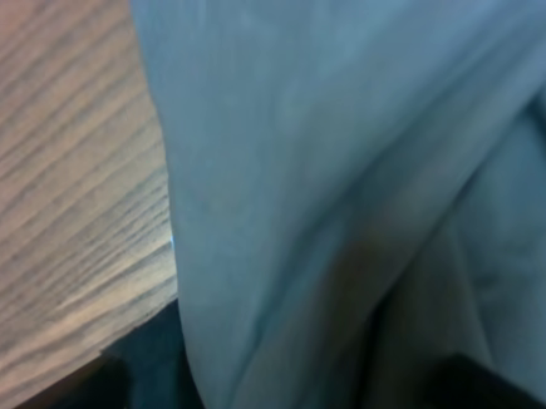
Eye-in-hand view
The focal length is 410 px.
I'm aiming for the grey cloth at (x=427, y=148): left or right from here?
Right

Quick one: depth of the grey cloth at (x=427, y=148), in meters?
0.137 metres

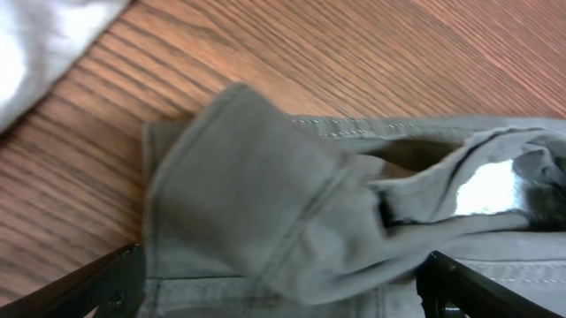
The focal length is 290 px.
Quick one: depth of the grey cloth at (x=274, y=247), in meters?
0.107 metres

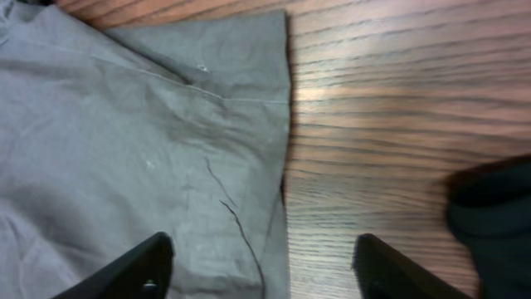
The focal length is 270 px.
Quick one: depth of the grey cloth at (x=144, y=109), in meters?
0.200 metres

